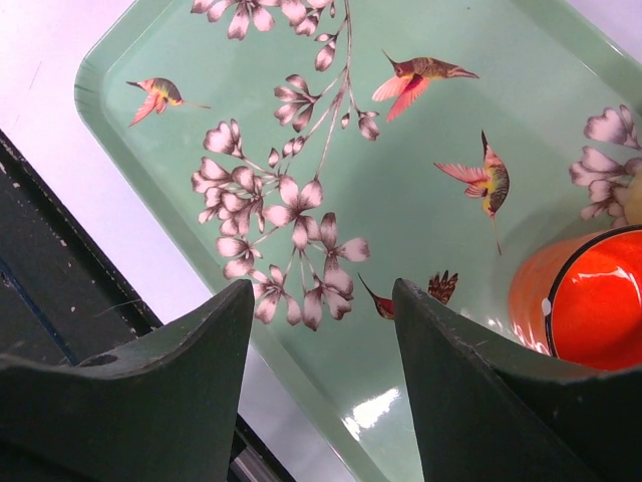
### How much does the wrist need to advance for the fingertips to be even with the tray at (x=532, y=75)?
17.2 cm

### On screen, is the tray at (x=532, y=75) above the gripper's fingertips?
yes

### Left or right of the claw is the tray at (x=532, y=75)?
right

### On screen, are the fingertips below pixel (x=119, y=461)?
no

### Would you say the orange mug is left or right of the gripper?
right

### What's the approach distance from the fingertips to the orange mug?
5.0 cm

